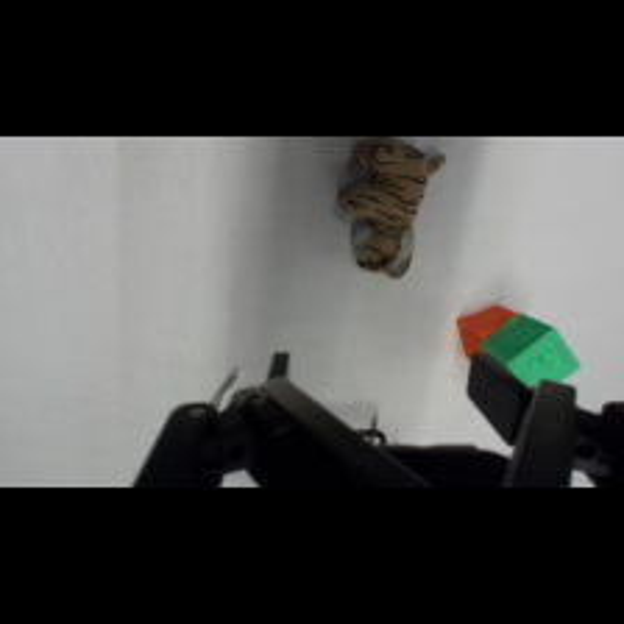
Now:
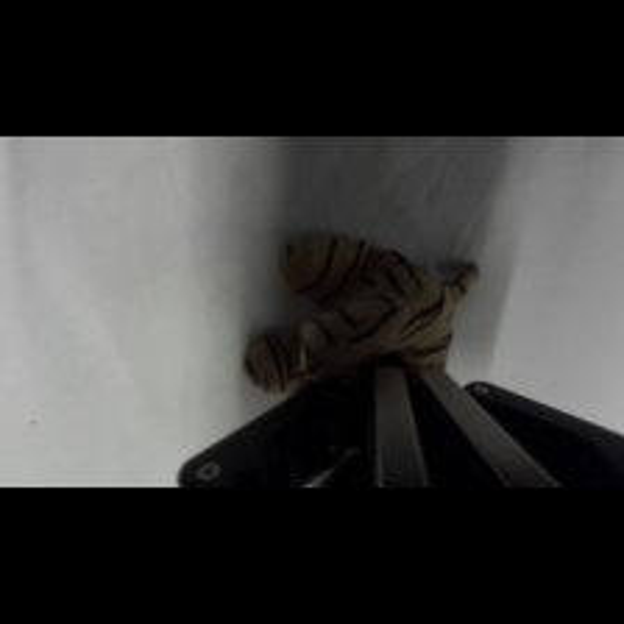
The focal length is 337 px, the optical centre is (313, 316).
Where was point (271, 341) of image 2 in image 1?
[347, 187]
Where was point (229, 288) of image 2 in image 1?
[327, 164]
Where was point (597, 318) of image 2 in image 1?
[492, 185]
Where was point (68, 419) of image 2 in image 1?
[248, 229]
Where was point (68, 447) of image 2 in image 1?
[246, 244]
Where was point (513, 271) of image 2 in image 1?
[454, 160]
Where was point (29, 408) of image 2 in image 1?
[231, 223]
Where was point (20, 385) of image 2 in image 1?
[228, 211]
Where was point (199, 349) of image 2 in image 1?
[311, 195]
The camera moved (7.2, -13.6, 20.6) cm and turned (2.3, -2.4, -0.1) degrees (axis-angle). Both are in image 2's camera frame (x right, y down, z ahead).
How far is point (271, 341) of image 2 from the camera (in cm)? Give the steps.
In image 1: (347, 187)
Lens distortion: small
Corrected for the turn = (347, 187) rotated by (-2.3, 2.4, 0.1) degrees = (361, 202)
Shift in y = 202 − 341 = -139 px
Pixels from centre = 202 − 316 = -114 px
Depth = (focal length × move down − pixels from centre × move ahead) / shift = (337 × (-13.6) − (-114) × 20.6) / (-139) = (-4583.2 − (-2348.4)) / (-139) = -2234.8 / (-139) = 16.1 cm
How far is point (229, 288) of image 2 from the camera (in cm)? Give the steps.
In image 1: (327, 164)
Lens distortion: small
Corrected for the turn = (327, 164) rotated by (-2.3, 2.4, 0.1) degrees = (341, 180)
Shift in x = 341 − 229 = 112 px
Pixels from centre = 341 − 313 = 28 px
Depth = (focal length × move right − pixels from centre × move ahead) / shift = (337 × 7.2 − 28 × 20.6) / 112 = (2426.4 − 576.8) / 112 = 1849.6 / 112 = 16.5 cm
